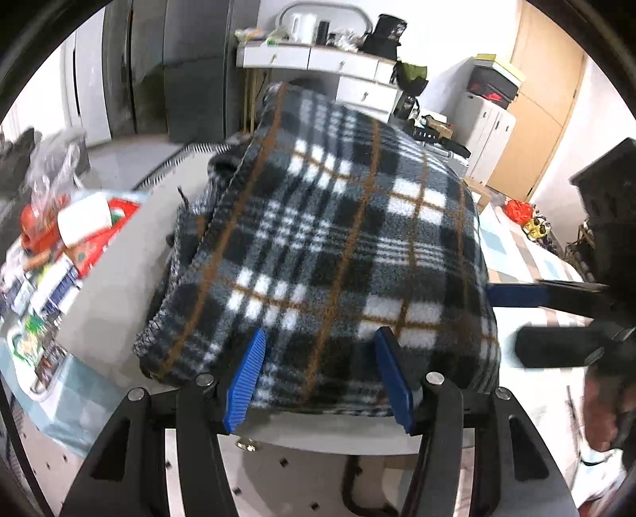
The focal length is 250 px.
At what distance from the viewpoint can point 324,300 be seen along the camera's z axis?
0.12 meters

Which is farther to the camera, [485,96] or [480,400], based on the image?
[485,96]

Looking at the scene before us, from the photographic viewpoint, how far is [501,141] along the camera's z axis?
42.38 inches

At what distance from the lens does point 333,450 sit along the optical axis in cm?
12.6

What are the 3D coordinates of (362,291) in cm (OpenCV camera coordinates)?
(2.4, 1.0, 12.2)

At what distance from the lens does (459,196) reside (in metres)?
0.15

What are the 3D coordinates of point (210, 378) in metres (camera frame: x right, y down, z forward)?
(-0.035, 0.036, 0.072)

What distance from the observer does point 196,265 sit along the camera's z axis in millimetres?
112

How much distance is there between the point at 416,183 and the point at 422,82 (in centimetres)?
162.6

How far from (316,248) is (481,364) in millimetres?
115

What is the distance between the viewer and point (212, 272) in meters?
0.11

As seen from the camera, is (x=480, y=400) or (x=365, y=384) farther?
(x=365, y=384)

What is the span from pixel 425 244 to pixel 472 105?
1766 mm

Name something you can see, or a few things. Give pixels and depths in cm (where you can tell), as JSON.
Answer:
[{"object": "pale grey table", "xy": [115, 286]}, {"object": "folded plaid fleece garment", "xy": [338, 247], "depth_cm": 13.1}]

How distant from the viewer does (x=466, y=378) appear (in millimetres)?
106

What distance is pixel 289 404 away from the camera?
10.9 cm

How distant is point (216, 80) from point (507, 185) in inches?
99.14

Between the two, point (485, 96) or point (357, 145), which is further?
point (485, 96)
